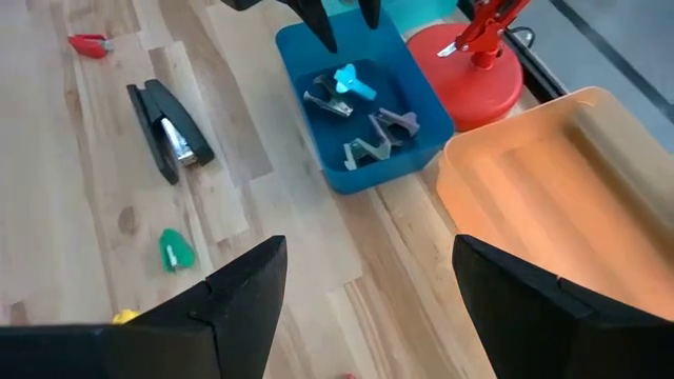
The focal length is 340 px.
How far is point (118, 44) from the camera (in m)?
0.44
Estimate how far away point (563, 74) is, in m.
1.49
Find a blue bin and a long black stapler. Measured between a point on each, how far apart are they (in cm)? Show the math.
Blue bin: at (373, 48), depth ≈ 41.6 cm
Long black stapler: at (170, 127), depth ≈ 35.8 cm
Difference across the image ≈ 24.4 cm
Depth difference = 41.6 − 35.8 = 5.8 cm
Straight-line distance = √(difference across the image² + depth difference²) = √(24.4² + 5.8²) = 25.1 cm
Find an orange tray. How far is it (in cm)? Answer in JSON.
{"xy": [555, 179], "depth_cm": 36.0}
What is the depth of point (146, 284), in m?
0.32
